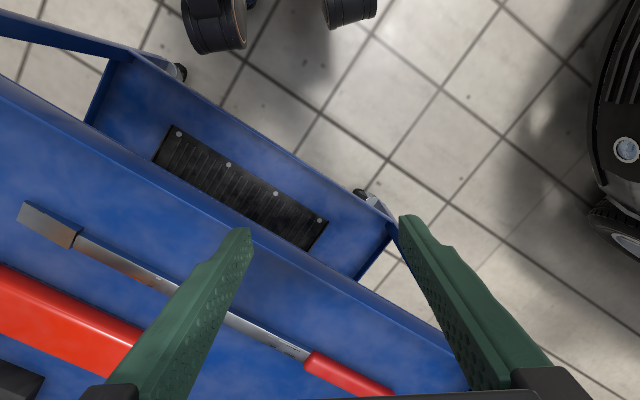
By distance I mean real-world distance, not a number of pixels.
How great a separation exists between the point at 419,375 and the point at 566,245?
1.234 meters

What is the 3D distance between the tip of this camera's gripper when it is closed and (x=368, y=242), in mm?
753

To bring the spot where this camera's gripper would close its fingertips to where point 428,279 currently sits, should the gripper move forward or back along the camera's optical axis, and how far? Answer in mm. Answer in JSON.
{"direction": "back", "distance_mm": 51}

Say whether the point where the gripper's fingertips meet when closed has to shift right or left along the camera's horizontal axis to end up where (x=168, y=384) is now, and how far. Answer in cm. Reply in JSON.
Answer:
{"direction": "left", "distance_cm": 4.2}

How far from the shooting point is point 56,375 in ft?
1.301

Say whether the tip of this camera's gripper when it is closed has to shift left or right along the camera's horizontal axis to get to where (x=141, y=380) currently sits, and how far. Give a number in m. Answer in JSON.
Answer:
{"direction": "left", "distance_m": 0.047}

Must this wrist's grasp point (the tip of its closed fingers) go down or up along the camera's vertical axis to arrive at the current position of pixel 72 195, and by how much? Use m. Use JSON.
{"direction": "up", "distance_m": 0.024}

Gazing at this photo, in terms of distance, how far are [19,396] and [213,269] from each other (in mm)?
457

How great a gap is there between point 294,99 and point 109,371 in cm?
90.8

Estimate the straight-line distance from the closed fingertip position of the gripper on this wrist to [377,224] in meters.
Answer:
0.735

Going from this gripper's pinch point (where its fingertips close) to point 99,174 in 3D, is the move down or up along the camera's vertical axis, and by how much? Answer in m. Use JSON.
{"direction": "up", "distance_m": 0.046}

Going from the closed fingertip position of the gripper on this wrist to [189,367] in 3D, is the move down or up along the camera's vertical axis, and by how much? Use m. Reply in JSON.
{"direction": "down", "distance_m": 0.031}

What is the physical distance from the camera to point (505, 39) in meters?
1.010

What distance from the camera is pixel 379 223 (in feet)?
2.888

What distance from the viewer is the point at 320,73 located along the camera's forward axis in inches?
40.64

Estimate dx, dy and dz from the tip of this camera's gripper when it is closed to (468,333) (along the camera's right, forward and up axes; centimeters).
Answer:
(3.8, -8.5, -1.7)

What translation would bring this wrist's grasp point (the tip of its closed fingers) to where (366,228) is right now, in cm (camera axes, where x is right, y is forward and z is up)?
(13.4, 71.7, -6.4)

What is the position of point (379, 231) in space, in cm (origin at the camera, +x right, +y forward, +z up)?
(17.6, 88.8, -9.3)

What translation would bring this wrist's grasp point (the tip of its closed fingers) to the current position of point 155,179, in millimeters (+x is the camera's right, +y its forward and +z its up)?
(-161, 123, 39)

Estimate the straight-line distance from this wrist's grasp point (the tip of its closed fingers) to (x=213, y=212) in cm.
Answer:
17.4
